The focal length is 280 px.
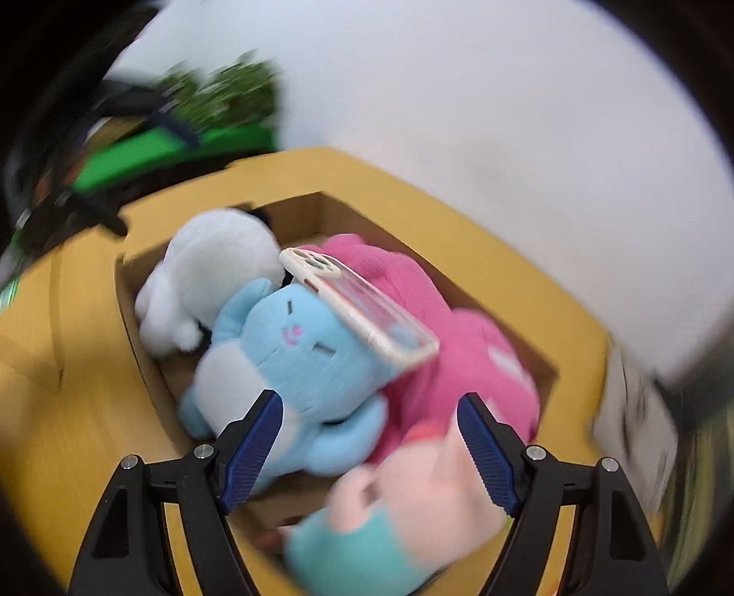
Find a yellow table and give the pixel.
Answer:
(69, 413)

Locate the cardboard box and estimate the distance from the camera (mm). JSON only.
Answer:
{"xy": [321, 197], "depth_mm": 421}

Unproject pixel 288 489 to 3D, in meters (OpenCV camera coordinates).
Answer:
(-0.075, 0.162, 0.226)

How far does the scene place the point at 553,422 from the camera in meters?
0.346

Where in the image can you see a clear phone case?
(363, 312)

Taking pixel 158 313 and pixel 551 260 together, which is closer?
pixel 158 313

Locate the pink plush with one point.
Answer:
(459,344)

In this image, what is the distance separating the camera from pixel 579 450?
317mm

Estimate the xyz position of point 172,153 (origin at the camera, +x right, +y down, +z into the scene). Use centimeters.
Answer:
(-68.3, -57.6, 68.7)

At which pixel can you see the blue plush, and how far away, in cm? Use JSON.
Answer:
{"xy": [294, 358], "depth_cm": 17.9}

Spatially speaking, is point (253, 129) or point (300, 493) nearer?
point (300, 493)

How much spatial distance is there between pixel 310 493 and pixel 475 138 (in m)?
0.785

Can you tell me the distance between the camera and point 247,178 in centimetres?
62.8

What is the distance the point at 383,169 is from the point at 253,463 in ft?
2.981

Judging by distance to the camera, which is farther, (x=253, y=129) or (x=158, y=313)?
(x=253, y=129)

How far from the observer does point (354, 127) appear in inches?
31.49

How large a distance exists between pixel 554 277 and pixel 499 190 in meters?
0.263

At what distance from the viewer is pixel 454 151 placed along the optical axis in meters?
0.636

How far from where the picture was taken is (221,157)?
0.934 meters

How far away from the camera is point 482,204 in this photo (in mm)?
663

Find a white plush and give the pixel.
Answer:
[207, 266]

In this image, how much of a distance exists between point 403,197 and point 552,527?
2.424ft

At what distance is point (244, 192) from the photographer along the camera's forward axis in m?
0.575
